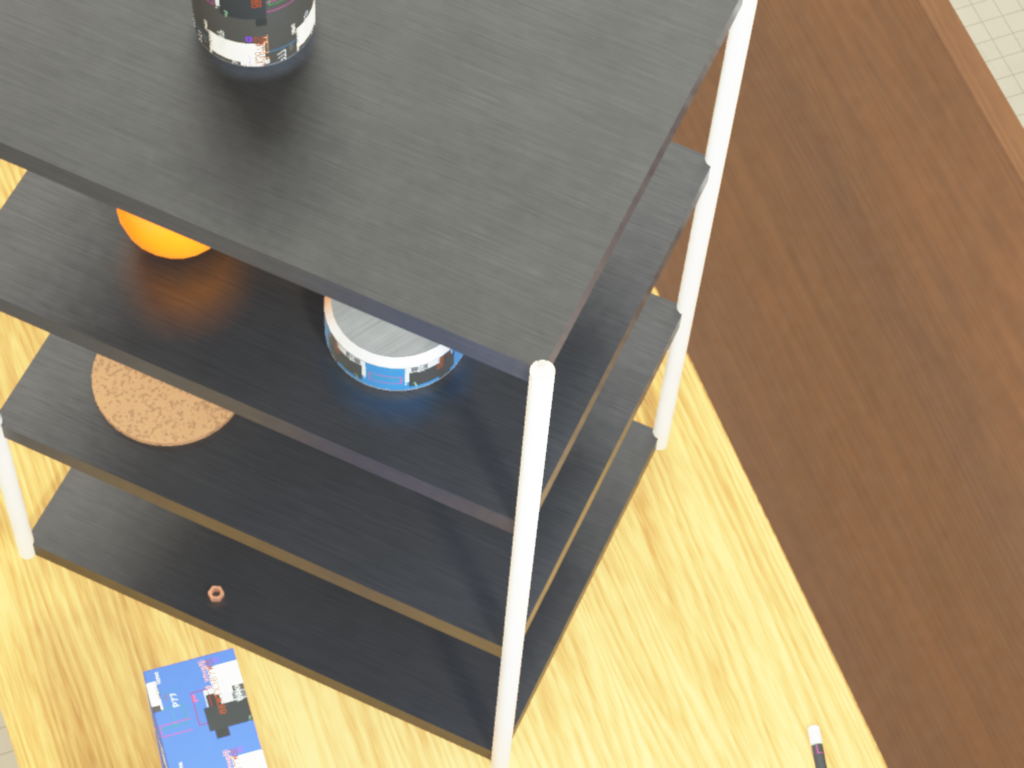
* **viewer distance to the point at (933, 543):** 2.07 m
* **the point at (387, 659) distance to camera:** 1.81 m
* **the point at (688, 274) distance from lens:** 1.71 m
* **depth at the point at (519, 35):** 1.42 m
